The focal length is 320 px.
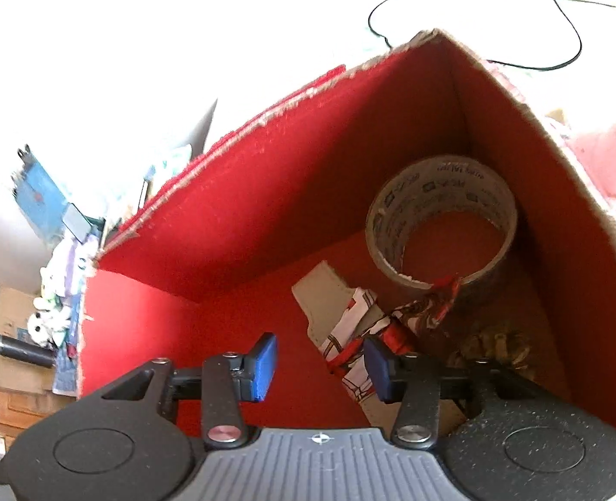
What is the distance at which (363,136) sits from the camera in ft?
0.548

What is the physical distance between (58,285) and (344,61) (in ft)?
2.275

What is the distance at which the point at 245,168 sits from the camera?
176 mm

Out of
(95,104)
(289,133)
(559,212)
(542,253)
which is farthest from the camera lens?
(95,104)

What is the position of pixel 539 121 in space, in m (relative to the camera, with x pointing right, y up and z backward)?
(0.071, 0.041, -0.074)

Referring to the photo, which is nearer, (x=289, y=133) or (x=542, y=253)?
(x=542, y=253)

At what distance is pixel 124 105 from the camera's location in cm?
50.7

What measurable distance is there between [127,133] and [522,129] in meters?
0.691

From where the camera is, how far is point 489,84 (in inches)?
3.76

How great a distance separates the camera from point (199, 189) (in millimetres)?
182

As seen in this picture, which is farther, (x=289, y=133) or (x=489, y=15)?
(x=489, y=15)

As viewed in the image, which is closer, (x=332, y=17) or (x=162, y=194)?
(x=162, y=194)

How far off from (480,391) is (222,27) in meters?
0.552

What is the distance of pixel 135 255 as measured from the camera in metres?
0.222

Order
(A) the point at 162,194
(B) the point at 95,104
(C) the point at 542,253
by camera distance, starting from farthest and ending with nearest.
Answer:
1. (B) the point at 95,104
2. (A) the point at 162,194
3. (C) the point at 542,253

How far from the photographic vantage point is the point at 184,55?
0.444 meters

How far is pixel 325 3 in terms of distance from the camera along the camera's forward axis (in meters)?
0.388

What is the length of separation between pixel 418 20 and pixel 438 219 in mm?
304

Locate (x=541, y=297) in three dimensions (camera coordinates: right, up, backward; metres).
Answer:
(0.130, -0.025, -0.143)

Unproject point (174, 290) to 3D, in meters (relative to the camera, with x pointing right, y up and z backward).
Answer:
(-0.125, -0.036, -0.281)

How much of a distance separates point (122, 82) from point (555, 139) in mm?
636

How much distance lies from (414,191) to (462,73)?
0.083 meters

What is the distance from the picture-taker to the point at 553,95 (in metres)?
0.191
